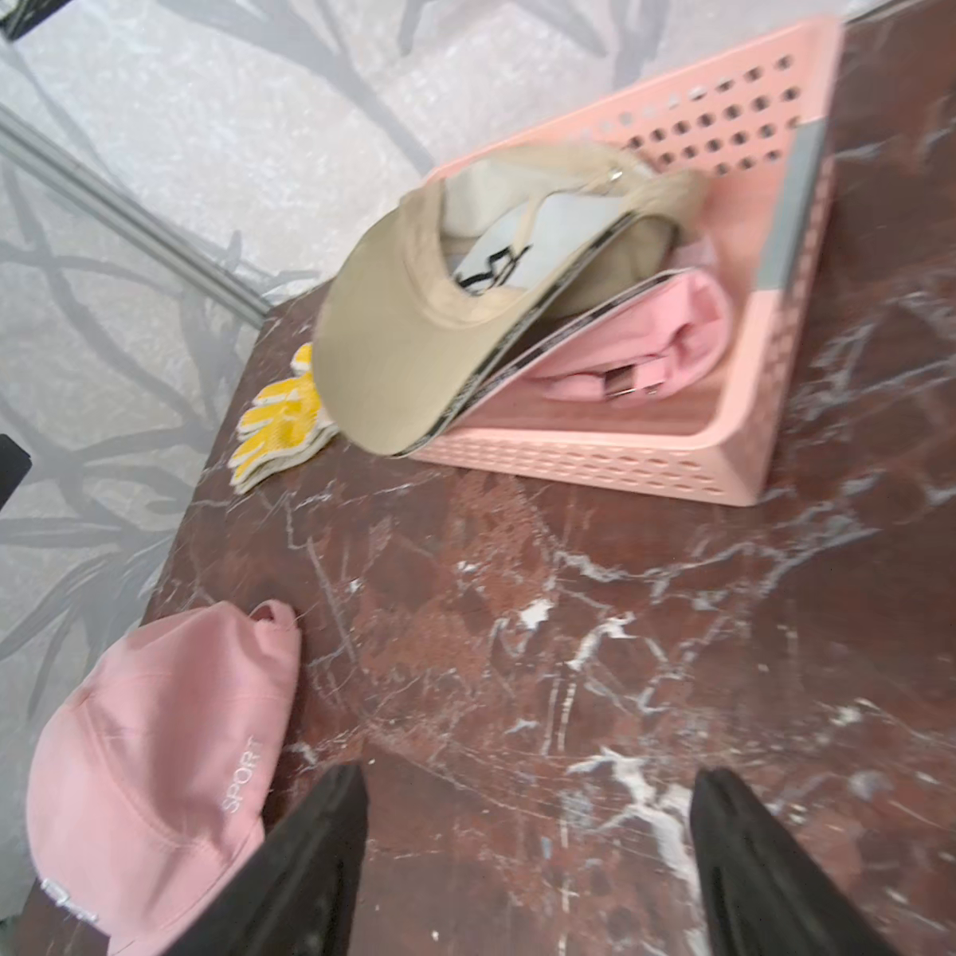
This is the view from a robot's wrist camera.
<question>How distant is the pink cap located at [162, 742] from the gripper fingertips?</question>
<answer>0.342 m</answer>
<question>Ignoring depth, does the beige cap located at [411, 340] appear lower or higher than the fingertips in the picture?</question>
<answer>Higher</answer>
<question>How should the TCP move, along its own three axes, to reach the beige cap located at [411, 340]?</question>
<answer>Left: 0.067 m / up: 0.018 m / forward: 0.244 m</answer>
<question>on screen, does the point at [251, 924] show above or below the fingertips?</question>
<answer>Below</answer>
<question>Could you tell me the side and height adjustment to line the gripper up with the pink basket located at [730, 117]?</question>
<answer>Right: 0.113 m / up: 0.124 m</answer>
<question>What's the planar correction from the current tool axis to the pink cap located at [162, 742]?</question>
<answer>Left: 0.226 m / down: 0.195 m</answer>
